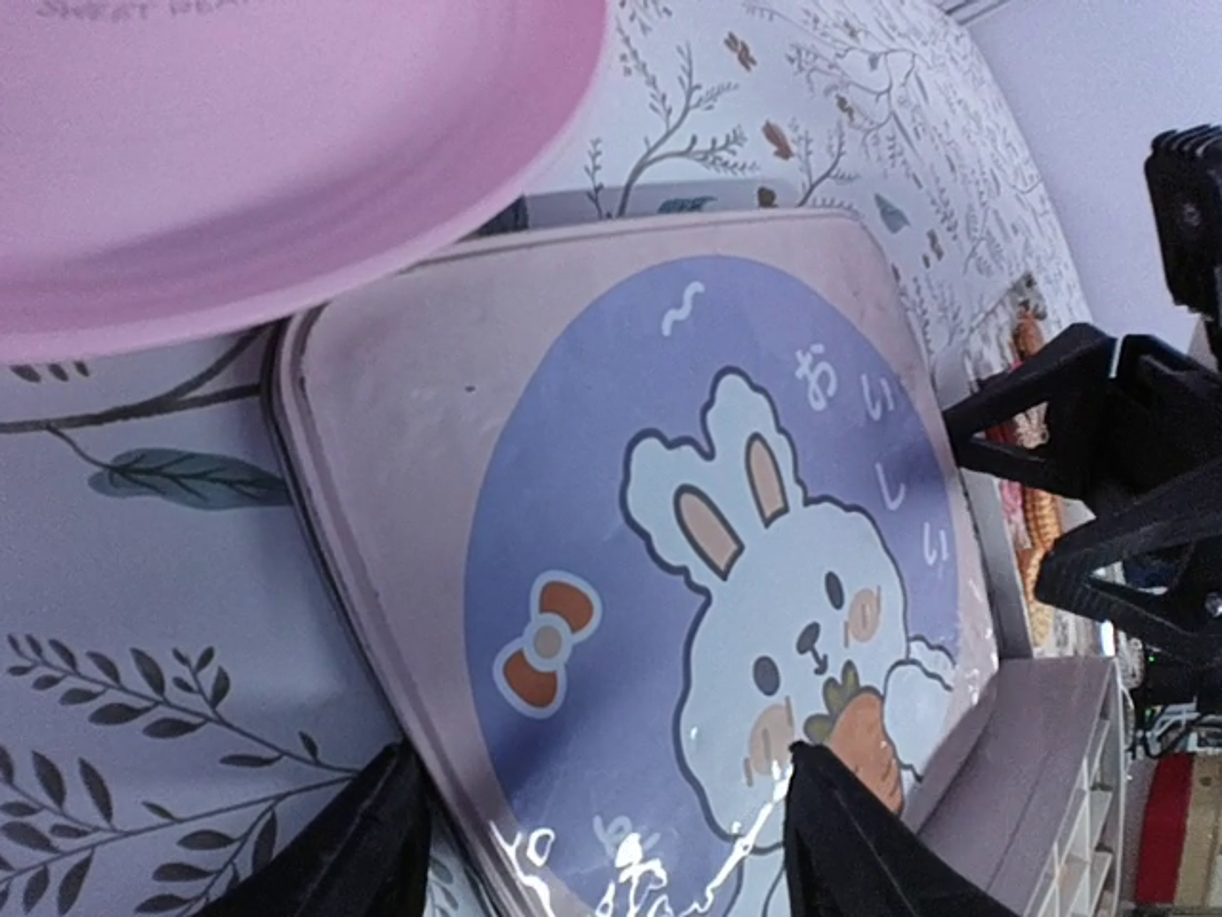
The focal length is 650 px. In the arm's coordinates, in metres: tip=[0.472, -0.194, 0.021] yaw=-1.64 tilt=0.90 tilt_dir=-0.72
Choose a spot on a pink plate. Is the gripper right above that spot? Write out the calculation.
Pink plate: pixel (218, 163)
Where the gripper would land: (572, 766)
Error right in the picture ~ -0.069 m
Error up in the picture ~ 0.096 m
Picture right, in the arm's axes = (cos(yaw), sin(yaw)) = (cos(-1.64), sin(-1.64)) = (-0.069, -0.998)
Picture up, in the arm's axes = (-sin(yaw), cos(yaw)) = (0.998, -0.069)
Move = error right * picture right + error up * picture up = -0.069 * (-0.069, -0.998) + 0.096 * (0.998, -0.069) = (0.101, 0.062) m
Target = tip + move = (0.472, -0.194) + (0.101, 0.062) = (0.573, -0.132) m
Distance to move = sqrt(0.101**2 + 0.062**2) = 0.119 m
Lined up (within 0.02 m)? 0.119 >= 0.02, so no
